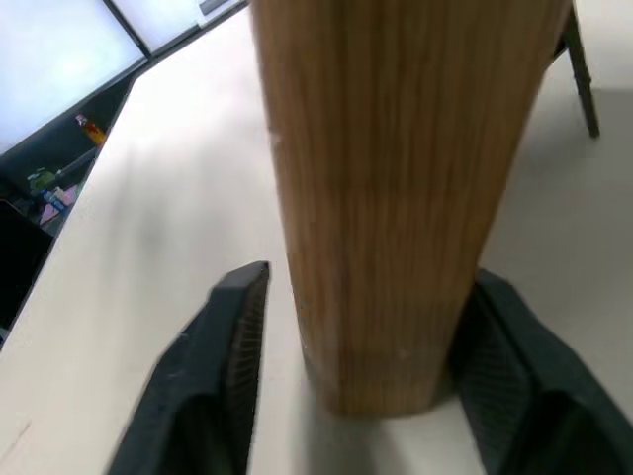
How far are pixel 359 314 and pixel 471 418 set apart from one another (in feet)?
0.10

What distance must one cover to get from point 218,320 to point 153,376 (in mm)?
13

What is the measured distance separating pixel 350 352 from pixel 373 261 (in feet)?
0.08

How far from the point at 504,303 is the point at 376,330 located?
0.076 feet

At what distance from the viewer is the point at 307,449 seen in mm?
95

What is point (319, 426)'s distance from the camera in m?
0.10

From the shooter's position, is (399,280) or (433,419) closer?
(399,280)

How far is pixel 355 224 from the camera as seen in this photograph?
58mm

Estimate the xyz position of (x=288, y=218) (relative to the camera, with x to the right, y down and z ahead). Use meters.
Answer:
(-0.004, -0.003, 0.063)

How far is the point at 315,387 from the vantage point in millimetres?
98

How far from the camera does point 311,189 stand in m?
0.06

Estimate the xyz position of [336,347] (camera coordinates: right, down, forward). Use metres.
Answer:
(0.005, 0.022, 0.076)

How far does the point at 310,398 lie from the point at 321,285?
49 mm

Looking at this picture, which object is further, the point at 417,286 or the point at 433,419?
the point at 433,419

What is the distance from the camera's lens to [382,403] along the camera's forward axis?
0.287 ft

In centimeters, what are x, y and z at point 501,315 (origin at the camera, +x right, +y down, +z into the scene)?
(3.2, 1.3, 6.6)

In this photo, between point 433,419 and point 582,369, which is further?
point 433,419

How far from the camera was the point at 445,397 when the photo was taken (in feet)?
0.30

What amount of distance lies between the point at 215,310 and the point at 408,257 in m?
0.04

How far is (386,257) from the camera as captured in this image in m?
0.06

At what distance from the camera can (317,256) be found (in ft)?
0.21
